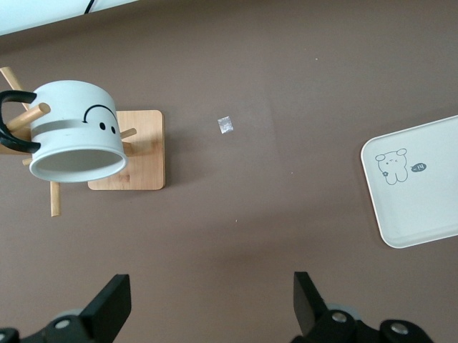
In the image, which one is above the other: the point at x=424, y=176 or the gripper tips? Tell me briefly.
In the image, the point at x=424, y=176 is above the gripper tips.
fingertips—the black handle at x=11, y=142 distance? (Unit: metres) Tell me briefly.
0.225m from the fingertips.
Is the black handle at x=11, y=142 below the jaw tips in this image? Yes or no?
No.
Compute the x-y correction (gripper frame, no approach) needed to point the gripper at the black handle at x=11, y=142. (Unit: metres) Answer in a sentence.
You'd move 0.188m to the left and 0.084m up.
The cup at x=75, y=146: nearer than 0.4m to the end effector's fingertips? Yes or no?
yes
